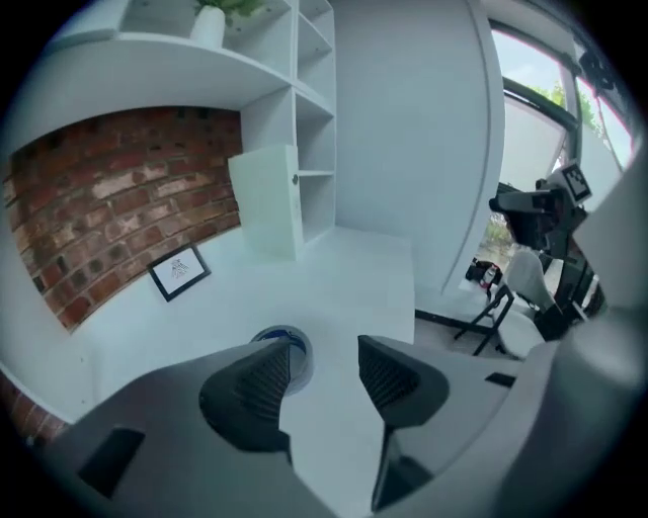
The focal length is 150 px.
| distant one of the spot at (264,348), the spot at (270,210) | The spot at (270,210). |
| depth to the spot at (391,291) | 0.36 metres. |
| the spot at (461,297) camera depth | 0.92 metres. |
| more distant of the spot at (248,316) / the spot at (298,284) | The spot at (298,284). |
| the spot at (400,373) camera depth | 0.06 metres. |
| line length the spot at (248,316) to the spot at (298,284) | 0.14 metres. |
